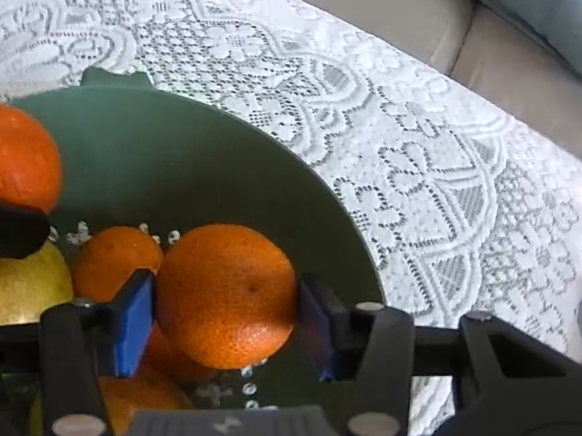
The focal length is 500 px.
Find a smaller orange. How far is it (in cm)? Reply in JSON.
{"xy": [110, 255], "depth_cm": 20.1}
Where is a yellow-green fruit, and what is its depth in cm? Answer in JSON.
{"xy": [17, 291], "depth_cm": 16.9}
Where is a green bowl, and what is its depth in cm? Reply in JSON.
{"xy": [162, 161], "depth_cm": 22.9}
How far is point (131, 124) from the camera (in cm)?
22.1
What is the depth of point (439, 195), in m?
0.325
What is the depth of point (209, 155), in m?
0.222
